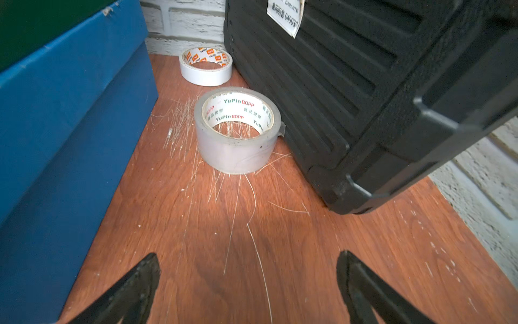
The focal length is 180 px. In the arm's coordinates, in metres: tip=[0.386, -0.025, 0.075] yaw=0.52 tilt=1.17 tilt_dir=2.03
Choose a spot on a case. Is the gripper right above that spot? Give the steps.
Case: at (350, 84)
Spot straight below the gripper: (241, 284)
Gap right in the image ≈ 0.064 m
Gap up in the image ≈ 0.099 m
Image right, in the arm's axes = (cos(yaw), sin(yaw)) = (cos(0.52), sin(0.52)) = (0.868, 0.497)
Image up, in the arm's axes = (-sin(yaw), cos(yaw)) = (-0.497, 0.868)
Move = gap right * image right + gap up * image up = 0.064 * (0.868, 0.497) + 0.099 * (-0.497, 0.868) = (0.006, 0.118) m
Target = tip + move = (0.386, -0.025) + (0.006, 0.118) = (0.392, 0.093) m
Distance to move = sqrt(0.006^2 + 0.118^2) = 0.118 m
Lined up (within 0.02 m)? 0.118 >= 0.02, so no
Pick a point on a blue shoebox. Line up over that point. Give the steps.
Blue shoebox: at (70, 126)
Spot straight below the gripper: (241, 284)
Gap right in the image ≈ -0.119 m
Gap up in the image ≈ 0.067 m
Image right, in the arm's axes = (cos(yaw), sin(yaw)) = (cos(0.52), sin(0.52)) = (0.868, 0.497)
Image up, in the arm's axes = (-sin(yaw), cos(yaw)) = (-0.497, 0.868)
Move = gap right * image right + gap up * image up = -0.119 * (0.868, 0.497) + 0.067 * (-0.497, 0.868) = (-0.137, -0.001) m
Target = tip + move = (0.386, -0.025) + (-0.137, -0.001) = (0.249, -0.026) m
Distance to move = sqrt((-0.137)^2 + (-0.001)^2) = 0.137 m
Lined up already (within 0.02 m)? 0.137 >= 0.02, so no
